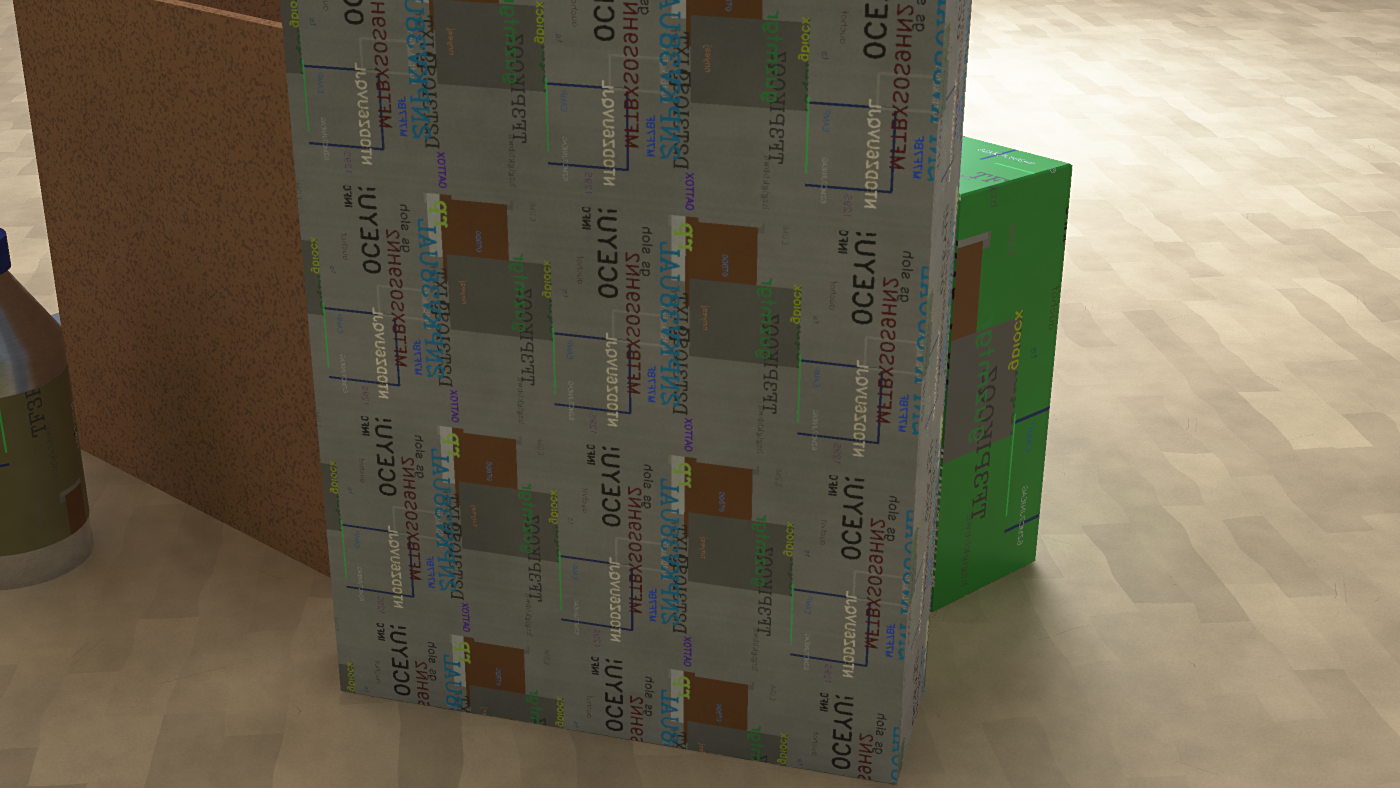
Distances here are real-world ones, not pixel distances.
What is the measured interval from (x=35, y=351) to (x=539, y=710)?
0.24m

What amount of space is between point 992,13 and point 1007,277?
4.014ft

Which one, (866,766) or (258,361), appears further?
(258,361)

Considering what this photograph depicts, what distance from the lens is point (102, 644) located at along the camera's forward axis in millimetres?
646

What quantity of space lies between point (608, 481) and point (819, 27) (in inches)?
6.38

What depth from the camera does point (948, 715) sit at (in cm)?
60.7

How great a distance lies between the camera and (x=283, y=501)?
2.295 ft

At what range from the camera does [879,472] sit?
526mm

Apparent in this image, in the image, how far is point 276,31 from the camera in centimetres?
60.9

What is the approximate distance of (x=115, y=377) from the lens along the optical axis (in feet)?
2.50

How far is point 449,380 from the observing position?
1.822 feet

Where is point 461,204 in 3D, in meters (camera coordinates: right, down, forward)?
(-0.073, -0.058, 0.530)

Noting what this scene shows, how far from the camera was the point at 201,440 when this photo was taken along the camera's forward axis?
0.73m

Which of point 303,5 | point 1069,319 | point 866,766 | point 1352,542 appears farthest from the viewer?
point 1069,319

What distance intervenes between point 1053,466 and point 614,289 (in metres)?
0.33

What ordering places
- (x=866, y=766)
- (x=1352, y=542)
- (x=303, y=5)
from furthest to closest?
(x=1352, y=542) → (x=866, y=766) → (x=303, y=5)

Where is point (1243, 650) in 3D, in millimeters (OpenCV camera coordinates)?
(204, 96, 648)

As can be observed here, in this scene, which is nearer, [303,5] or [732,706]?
[303,5]

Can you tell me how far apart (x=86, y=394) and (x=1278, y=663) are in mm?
522

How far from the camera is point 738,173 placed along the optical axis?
0.50 m

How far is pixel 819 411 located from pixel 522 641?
14.0 centimetres

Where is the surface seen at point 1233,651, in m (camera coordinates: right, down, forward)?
(0.200, 0.096, 0.647)

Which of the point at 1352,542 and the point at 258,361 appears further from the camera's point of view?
the point at 1352,542
